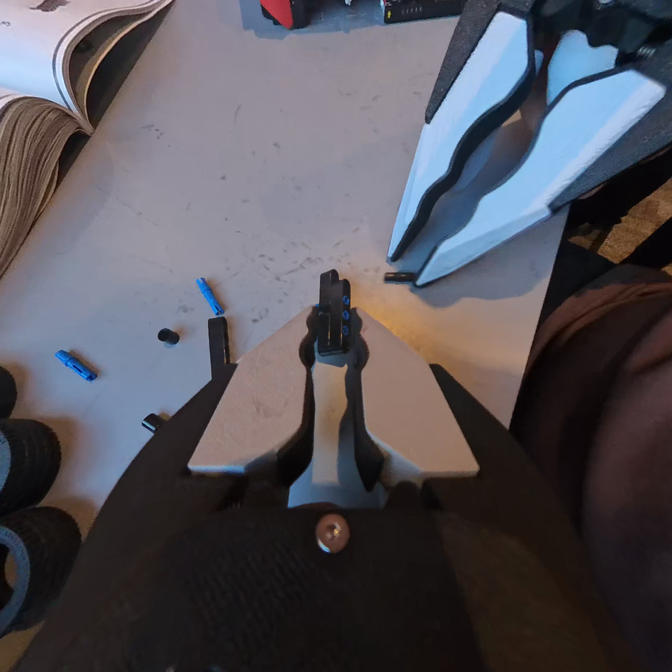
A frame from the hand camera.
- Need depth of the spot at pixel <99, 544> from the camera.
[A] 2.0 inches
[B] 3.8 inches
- A
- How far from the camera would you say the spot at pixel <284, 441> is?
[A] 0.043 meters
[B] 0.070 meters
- B
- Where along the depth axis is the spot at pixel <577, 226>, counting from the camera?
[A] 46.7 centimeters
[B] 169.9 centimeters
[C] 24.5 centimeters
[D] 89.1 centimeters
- D
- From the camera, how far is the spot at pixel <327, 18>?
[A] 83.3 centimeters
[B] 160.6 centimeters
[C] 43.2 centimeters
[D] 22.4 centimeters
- D
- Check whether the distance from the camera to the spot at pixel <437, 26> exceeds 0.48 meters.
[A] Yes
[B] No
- B
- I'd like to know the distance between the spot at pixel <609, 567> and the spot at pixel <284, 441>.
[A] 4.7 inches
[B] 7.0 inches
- B
